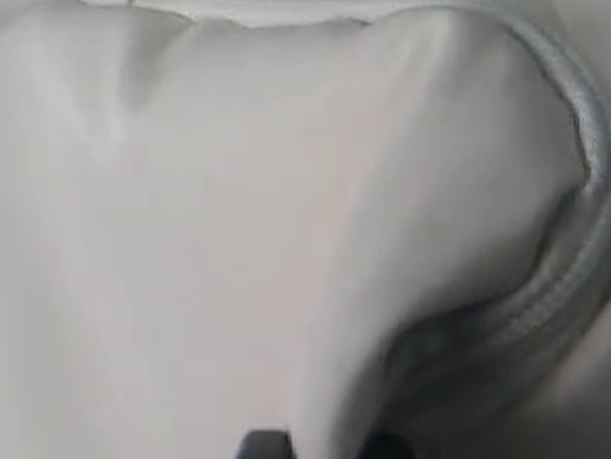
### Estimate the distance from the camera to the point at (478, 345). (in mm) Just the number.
117

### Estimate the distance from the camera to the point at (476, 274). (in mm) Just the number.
113

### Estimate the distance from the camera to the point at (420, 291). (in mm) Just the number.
111

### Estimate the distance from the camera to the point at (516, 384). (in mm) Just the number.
119

